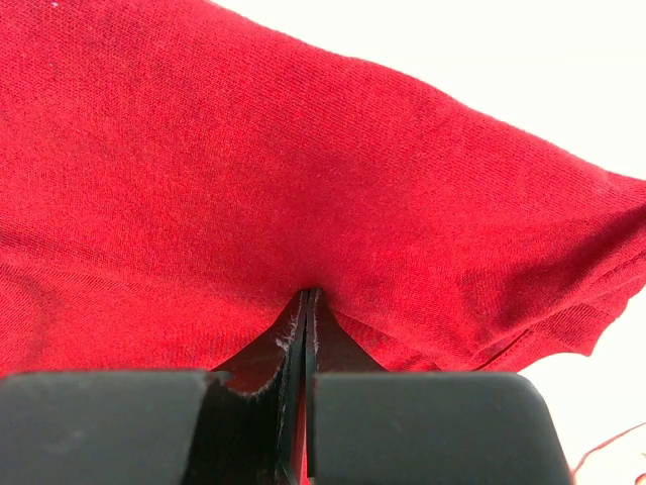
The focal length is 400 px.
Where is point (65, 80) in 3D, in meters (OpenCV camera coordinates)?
(-0.068, -0.043, 0.103)

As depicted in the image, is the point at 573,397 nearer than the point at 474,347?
No

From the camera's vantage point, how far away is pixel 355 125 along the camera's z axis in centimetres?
10.7

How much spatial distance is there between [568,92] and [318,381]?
12.5 cm

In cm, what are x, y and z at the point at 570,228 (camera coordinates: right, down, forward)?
(7.5, -0.5, 12.1)

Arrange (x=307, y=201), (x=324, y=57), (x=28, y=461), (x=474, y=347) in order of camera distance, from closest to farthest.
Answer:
(x=28, y=461) → (x=324, y=57) → (x=307, y=201) → (x=474, y=347)

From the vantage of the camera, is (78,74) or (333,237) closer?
(78,74)

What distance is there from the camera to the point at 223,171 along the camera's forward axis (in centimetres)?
11.6

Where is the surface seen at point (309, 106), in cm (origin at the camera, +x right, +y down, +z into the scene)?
(-0.4, -3.6, 10.4)

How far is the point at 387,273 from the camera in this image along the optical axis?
0.445 ft

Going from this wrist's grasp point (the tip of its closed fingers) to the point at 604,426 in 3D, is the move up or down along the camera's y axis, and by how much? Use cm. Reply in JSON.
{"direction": "down", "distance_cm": 8.4}

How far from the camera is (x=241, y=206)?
12.3 centimetres

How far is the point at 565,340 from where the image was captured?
0.457 feet

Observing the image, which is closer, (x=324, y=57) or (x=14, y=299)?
(x=324, y=57)

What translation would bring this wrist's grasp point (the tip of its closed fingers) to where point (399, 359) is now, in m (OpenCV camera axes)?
(0.033, 0.024, 0.002)

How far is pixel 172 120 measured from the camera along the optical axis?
0.359 ft

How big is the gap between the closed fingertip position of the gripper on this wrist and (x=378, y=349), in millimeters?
32

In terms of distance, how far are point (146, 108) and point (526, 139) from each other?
10.5cm

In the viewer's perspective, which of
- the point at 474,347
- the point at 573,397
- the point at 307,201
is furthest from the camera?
the point at 573,397

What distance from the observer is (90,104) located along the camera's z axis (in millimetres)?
107

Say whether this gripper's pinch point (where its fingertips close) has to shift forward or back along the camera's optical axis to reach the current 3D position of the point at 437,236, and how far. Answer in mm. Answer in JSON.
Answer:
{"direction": "back", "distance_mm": 22}

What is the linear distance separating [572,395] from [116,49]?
0.806ft

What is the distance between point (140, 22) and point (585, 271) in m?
0.14

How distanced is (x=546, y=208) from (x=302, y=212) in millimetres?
73

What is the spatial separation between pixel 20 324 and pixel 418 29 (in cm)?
16.7

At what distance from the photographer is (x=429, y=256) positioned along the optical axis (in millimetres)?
131

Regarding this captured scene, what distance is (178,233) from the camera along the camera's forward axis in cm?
12.8
